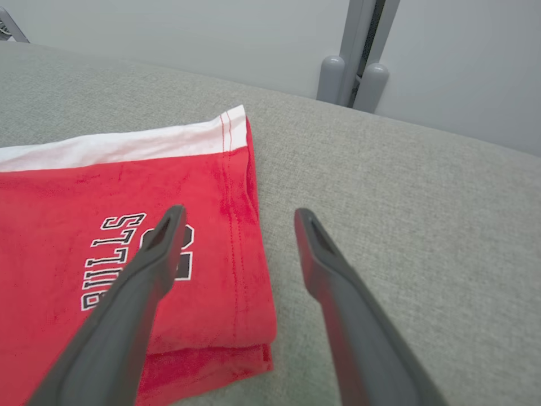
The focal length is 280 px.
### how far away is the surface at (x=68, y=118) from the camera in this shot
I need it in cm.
Approx. 22.7 centimeters

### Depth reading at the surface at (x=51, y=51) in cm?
Approx. 30.8 centimeters

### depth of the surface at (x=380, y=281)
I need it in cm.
Approx. 15.5 centimeters

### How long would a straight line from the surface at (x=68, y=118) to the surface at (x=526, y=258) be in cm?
Approx. 34.9 centimeters

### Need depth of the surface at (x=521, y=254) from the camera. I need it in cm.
Approx. 16.8 centimeters

